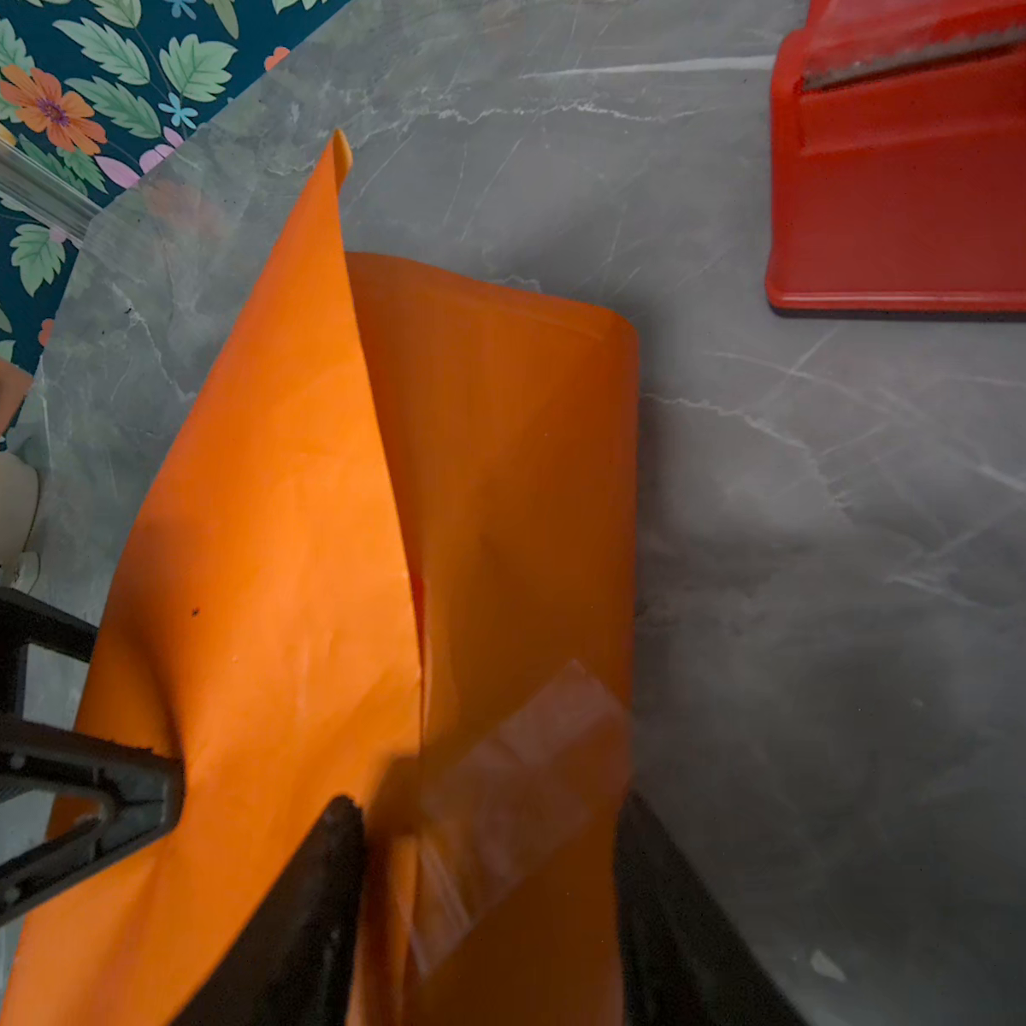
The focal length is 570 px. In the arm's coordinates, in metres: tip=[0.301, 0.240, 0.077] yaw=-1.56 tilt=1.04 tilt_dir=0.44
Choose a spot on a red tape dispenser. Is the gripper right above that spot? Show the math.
Red tape dispenser: pixel (948, 109)
Going straight down, the gripper lands at: (473, 826)
Error right in the picture ≈ 0.092 m
Error up in the picture ≈ 0.104 m
Picture right, in the arm's axes = (cos(yaw), sin(yaw)) = (cos(-1.56), sin(-1.56)) = (0.011, -1.000)
Picture up, in the arm's axes = (-sin(yaw), cos(yaw)) = (1.000, 0.011)
Move = error right * picture right + error up * picture up = 0.092 * (0.011, -1.000) + 0.104 * (1.000, 0.011) = (0.105, -0.091) m
Goal = tip + move = (0.301, 0.240) + (0.105, -0.091) = (0.406, 0.149) m
Length of the move = sqrt(0.105^2 + (-0.091)^2) = 0.139 m
Lined up (within 0.02 m)? 0.139 >= 0.02, so no
